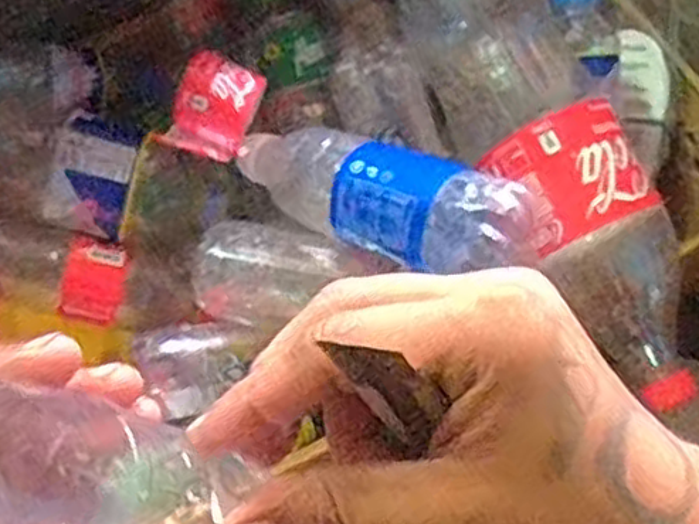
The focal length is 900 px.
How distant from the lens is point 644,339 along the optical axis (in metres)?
0.53

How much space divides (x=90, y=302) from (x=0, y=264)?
58 mm

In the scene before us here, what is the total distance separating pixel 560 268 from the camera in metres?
0.52

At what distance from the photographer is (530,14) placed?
21.78 inches

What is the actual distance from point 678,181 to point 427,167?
0.25 m

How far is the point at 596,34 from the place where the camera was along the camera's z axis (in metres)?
0.60

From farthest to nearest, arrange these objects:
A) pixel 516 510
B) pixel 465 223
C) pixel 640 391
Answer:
pixel 640 391 → pixel 465 223 → pixel 516 510

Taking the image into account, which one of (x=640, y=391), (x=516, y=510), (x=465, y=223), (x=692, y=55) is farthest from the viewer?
(x=692, y=55)

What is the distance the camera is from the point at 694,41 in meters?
0.73

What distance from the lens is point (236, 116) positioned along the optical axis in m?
0.55

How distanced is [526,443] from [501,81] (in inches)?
14.67

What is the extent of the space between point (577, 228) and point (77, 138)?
29.9cm

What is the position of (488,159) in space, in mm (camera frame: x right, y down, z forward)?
(81, -60, 525)

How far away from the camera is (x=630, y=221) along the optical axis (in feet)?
1.65

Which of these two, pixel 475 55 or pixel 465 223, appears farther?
pixel 475 55

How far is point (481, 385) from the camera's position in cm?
22.1

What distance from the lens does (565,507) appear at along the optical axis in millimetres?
221

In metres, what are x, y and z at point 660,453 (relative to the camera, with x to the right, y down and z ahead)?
(0.082, 0.051, 0.236)

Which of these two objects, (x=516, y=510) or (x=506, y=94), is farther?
(x=506, y=94)

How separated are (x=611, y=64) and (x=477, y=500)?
0.45 metres

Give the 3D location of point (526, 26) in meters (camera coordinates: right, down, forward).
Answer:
(0.109, -0.145, 0.552)

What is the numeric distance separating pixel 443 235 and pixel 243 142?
16.8 cm

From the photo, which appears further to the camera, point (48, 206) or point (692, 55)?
point (692, 55)
